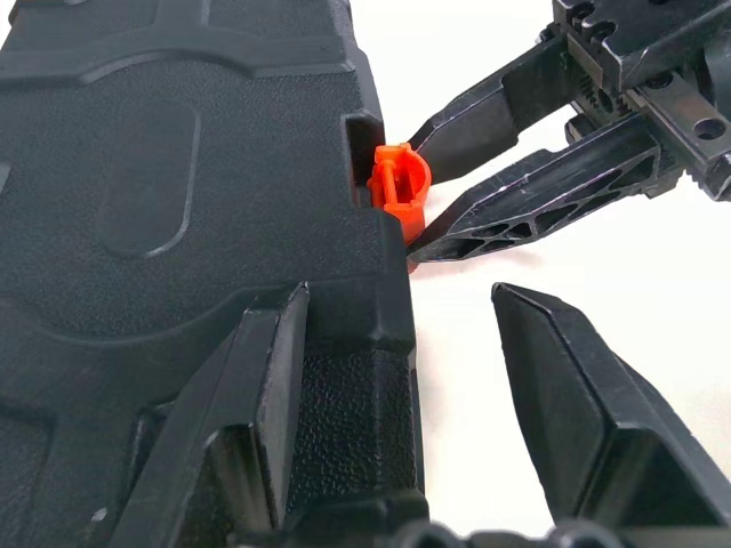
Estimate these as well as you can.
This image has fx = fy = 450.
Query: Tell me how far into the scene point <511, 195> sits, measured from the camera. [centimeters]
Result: That's 12.4cm.
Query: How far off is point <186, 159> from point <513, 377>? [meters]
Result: Somewhere around 0.104m.
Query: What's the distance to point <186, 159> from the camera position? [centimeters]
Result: That's 12.9cm.
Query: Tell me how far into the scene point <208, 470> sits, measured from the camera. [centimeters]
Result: Close to 5.7cm.
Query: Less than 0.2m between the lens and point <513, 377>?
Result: Yes
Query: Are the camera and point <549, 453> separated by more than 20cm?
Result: No
